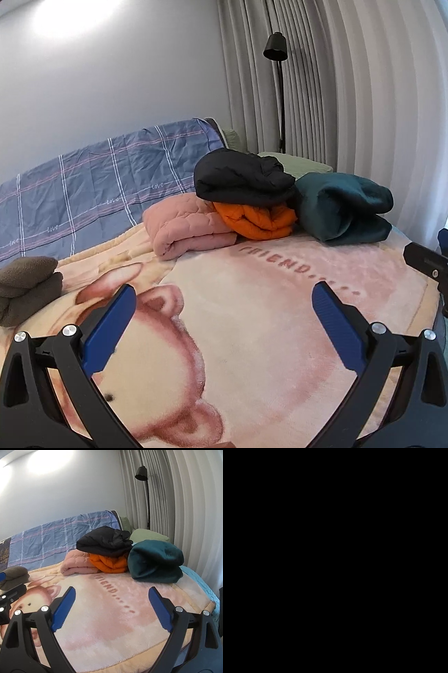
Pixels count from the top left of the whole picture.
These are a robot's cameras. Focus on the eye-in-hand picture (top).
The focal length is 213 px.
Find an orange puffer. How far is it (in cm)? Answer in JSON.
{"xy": [256, 221], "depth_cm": 50.0}
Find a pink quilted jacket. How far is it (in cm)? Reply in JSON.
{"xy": [187, 228], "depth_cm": 49.1}
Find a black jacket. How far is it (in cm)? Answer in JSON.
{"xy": [242, 179], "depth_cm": 44.6}
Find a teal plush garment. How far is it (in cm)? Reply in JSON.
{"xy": [342, 207], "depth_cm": 40.4}
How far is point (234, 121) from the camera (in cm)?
152.9
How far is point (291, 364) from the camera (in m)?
0.225
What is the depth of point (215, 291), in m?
0.376
